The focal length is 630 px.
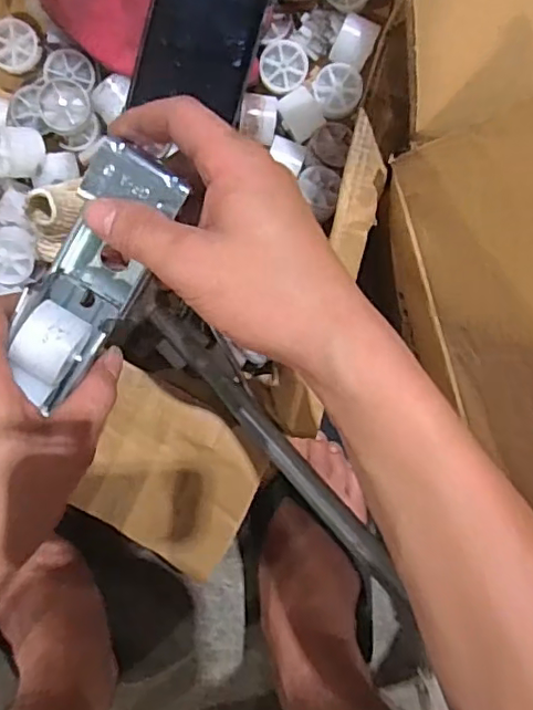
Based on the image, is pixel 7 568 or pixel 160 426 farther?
pixel 160 426

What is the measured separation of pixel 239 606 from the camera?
1.831 feet

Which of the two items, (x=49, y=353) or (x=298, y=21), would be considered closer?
(x=49, y=353)

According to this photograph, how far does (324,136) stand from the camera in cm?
44.5

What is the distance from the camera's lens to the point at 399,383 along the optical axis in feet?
0.788

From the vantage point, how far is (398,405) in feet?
0.783

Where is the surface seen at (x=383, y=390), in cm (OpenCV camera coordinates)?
(4.3, 1.3, 23.8)

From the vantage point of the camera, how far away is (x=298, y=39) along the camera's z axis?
43.7 cm

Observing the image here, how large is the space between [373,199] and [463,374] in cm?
11.5

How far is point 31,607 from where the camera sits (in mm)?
470

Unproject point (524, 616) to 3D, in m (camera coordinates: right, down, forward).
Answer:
(0.089, 0.090, 0.229)

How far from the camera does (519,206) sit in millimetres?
298

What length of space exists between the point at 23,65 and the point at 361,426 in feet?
1.178

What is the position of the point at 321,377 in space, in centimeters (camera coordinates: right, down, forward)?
(2.1, 0.8, 24.3)

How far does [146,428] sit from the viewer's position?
0.417 meters

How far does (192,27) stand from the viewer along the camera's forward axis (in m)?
0.408

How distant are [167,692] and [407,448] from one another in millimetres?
440

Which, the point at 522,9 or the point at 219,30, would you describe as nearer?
the point at 522,9

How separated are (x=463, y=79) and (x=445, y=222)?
7.5 cm

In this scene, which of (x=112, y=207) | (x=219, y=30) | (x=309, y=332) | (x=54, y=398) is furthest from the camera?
(x=219, y=30)

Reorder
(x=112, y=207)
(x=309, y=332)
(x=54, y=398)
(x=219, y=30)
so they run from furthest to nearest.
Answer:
(x=219, y=30)
(x=54, y=398)
(x=112, y=207)
(x=309, y=332)

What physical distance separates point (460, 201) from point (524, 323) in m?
0.069

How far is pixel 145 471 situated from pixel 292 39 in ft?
1.053
